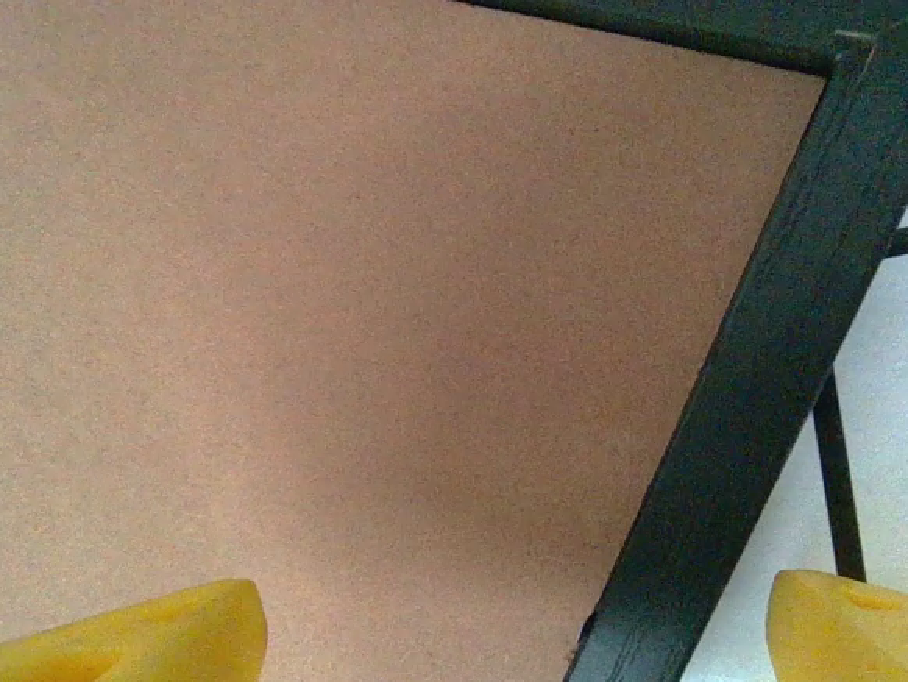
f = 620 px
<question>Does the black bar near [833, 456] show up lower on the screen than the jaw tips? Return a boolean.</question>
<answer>false</answer>
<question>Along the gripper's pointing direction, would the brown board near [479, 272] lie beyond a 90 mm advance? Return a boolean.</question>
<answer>false</answer>
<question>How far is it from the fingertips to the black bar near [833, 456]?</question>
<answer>around 5.5 cm</answer>
